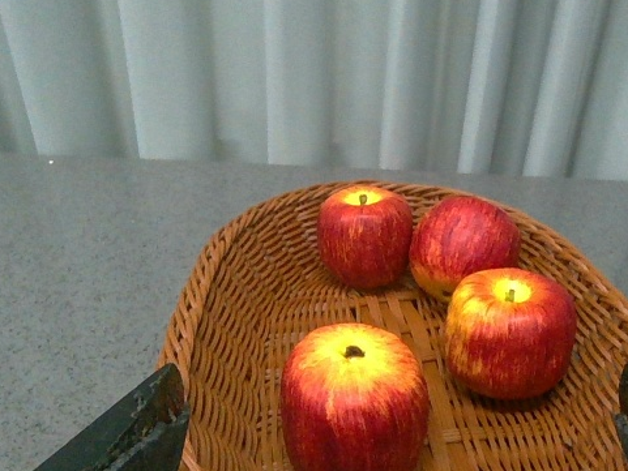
distance from fingertips to the red apple seen at (353, 394) - 0.114 m
